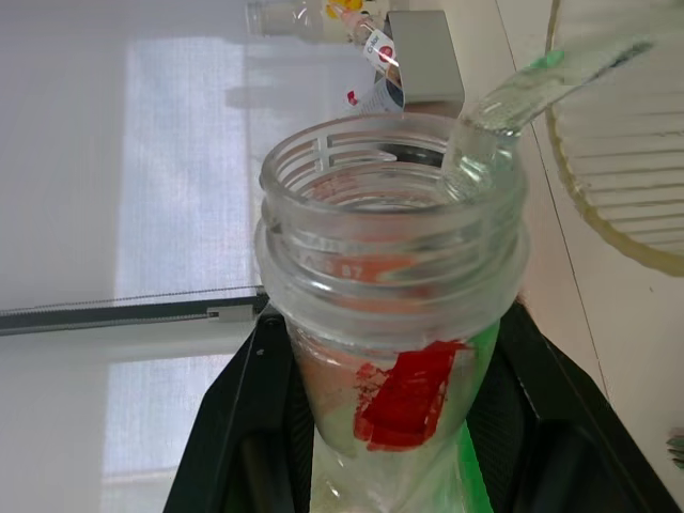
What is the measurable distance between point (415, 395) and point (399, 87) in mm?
383

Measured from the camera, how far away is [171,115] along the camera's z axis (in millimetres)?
770

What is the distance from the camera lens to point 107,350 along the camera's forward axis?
0.710 m

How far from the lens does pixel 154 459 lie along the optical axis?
68.0cm

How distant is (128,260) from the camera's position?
749 mm

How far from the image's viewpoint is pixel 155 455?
0.681 meters

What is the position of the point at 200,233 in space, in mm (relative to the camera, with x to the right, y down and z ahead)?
(-255, -39, 755)

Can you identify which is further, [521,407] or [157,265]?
[157,265]

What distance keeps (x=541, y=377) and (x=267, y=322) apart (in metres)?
0.045

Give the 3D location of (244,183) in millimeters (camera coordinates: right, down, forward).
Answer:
(-177, -131, 763)

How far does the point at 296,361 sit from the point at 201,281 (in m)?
0.725

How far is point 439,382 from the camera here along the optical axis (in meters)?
0.061

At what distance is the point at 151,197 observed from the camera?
76.2 cm

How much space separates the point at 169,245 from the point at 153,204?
3.19 inches

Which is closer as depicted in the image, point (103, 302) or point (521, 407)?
point (521, 407)

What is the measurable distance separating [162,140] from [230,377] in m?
0.801

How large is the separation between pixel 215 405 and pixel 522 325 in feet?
0.165

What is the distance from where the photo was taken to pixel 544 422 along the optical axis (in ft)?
0.192

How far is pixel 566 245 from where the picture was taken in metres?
0.233

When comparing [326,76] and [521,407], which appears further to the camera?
[326,76]

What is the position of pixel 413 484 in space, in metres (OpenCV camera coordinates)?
(0.013, 0.042, 0.077)
